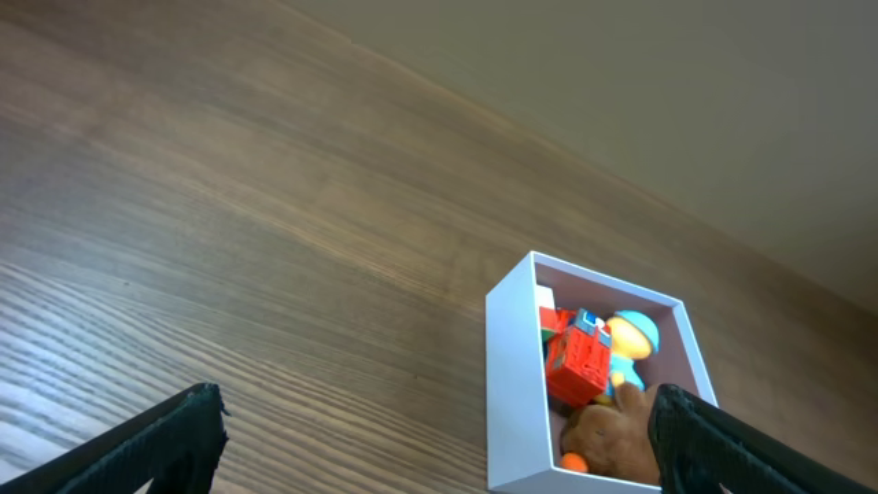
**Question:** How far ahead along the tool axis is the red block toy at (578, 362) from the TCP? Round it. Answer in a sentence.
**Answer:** In the gripper's forward direction, the gap from the tips to the red block toy at (578, 362) measures 24 cm.

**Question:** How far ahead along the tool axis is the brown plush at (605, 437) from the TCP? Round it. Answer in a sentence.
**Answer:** In the gripper's forward direction, the gap from the tips to the brown plush at (605, 437) measures 19 cm.

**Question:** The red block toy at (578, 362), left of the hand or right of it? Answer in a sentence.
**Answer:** Aligning the TCP with the red block toy at (578, 362) requires a shift to the right.

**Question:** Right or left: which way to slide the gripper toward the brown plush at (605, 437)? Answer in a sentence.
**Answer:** Relative to the end effector, the brown plush at (605, 437) falls on the right.

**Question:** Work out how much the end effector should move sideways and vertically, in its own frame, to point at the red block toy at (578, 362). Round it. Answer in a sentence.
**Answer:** To line the gripper up with the red block toy at (578, 362) in its own frame, it should move 12 cm to the right and 19 cm down.

